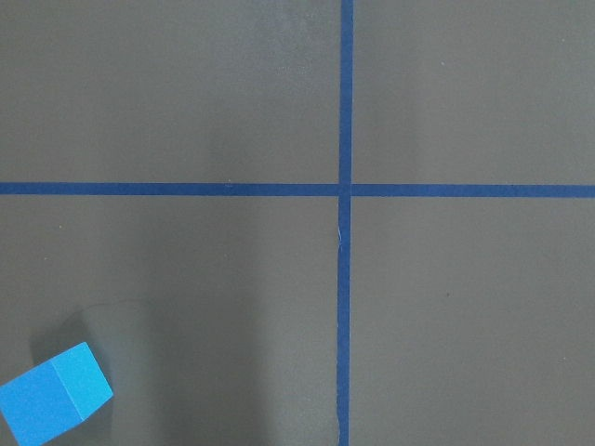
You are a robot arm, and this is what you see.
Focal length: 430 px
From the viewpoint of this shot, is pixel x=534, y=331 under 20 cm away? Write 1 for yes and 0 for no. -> 0
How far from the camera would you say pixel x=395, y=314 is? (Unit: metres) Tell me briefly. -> The z-distance from the camera to pixel x=395, y=314 is 0.354 m.
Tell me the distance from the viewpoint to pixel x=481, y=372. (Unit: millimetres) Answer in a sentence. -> Relative to the camera, pixel x=481, y=372 sits at a depth of 355 mm.
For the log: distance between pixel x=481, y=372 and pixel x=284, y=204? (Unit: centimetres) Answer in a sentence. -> The segment joining pixel x=481, y=372 and pixel x=284, y=204 has a length of 21.3 cm.
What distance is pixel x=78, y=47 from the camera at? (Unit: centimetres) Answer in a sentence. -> Relative to the camera, pixel x=78, y=47 sits at a depth of 35.3 cm.
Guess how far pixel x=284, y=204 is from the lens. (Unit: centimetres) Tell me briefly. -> In camera coordinates, pixel x=284, y=204 has a depth of 35.3 cm.
